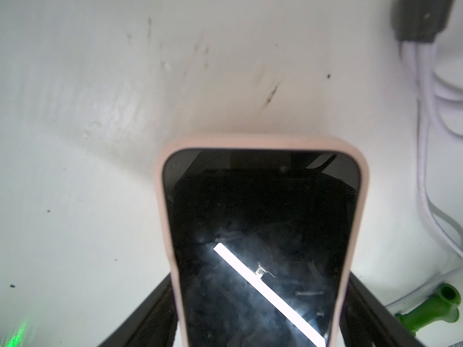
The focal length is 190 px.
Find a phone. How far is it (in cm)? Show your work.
Location: (229, 235)
Edge pixels: (164, 240), (355, 240)
Apparent size = 355 - 164 = 191 px
Real size ≈ 7.3 cm
Depth = focal length × real size / apparent size = 190 × 7.3 / 191 = 7.3 cm
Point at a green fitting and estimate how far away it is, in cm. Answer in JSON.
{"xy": [439, 307], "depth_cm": 25.1}
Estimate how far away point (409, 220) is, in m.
0.15
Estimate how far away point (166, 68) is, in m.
0.07
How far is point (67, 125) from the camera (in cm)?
7.5
